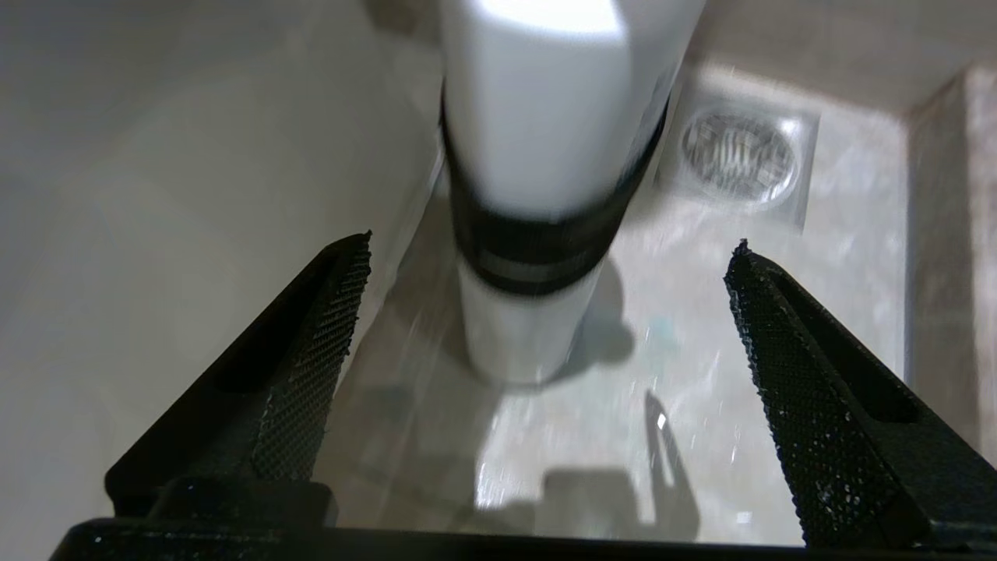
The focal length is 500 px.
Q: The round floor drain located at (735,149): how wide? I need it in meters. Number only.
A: 0.080
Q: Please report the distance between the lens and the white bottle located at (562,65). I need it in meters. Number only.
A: 0.092
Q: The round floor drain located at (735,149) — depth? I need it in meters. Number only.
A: 0.379
